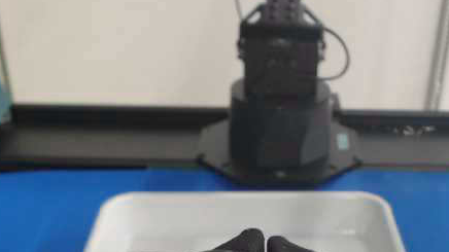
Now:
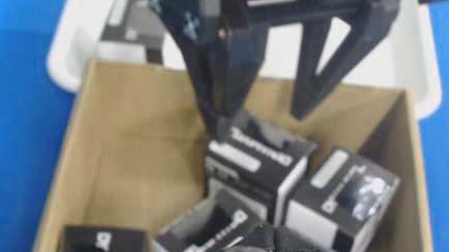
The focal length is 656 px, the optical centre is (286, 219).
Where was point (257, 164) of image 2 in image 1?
out of view
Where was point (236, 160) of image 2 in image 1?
out of view
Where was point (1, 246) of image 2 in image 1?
out of view
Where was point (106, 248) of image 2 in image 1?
out of view
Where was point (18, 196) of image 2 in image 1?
out of view
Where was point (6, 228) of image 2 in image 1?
out of view
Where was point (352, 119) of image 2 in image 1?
out of view
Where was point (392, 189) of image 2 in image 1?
out of view
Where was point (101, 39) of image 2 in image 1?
out of view
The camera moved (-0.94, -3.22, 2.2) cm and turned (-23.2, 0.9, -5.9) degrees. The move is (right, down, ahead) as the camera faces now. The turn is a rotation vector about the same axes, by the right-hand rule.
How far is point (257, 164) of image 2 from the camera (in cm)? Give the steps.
Match in image 1: out of view, so can't triangulate
Estimated depth: about 38.8 cm
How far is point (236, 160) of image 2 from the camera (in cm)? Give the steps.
Match in image 1: out of view, so can't triangulate
Estimated depth: about 38.9 cm
